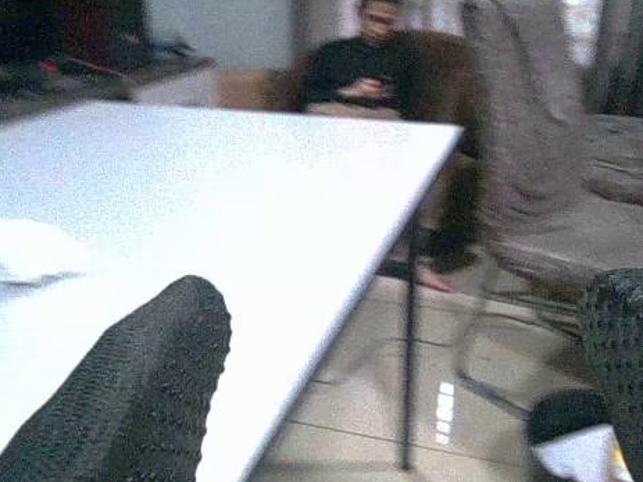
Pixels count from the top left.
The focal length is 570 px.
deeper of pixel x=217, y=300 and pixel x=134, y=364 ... pixel x=217, y=300
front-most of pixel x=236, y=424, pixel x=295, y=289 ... pixel x=236, y=424
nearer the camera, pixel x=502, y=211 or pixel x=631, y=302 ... pixel x=631, y=302
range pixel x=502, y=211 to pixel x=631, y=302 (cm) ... 101
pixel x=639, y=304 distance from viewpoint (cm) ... 8
